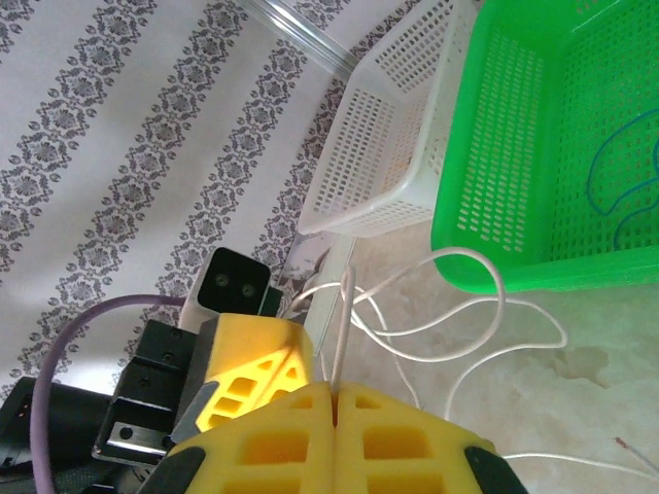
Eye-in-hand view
Query: Which sits closer to the camera, the point at (117, 440) or the point at (166, 152), in this frame?
Result: The point at (117, 440).
Query: Range to the point at (531, 166)?
Result: 38.8cm.
Query: Can you see a green basket? Reply YES or NO.
Result: YES.
Query: Where in the image can you see a can? Write "NOT_FOUND" for anything that's not in the picture.
Result: NOT_FOUND
